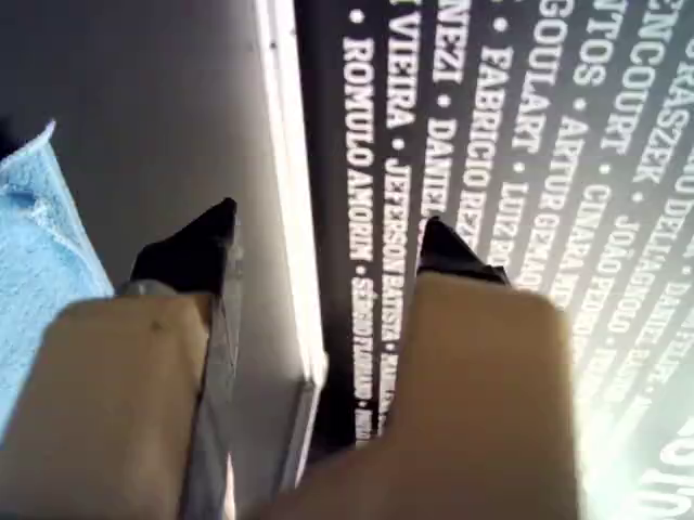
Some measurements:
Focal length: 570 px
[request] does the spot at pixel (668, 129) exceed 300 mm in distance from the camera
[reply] yes
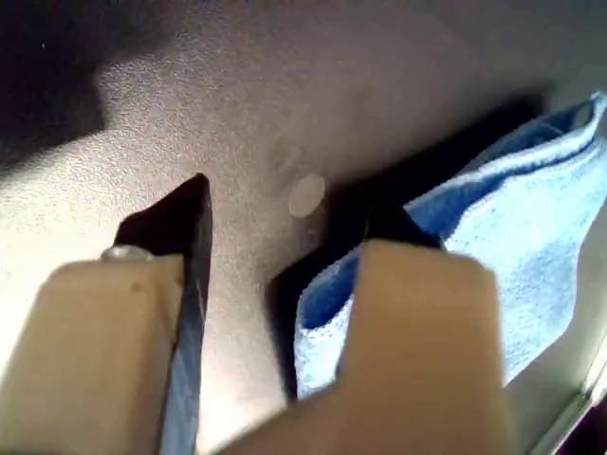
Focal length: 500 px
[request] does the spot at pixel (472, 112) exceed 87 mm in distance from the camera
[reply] yes
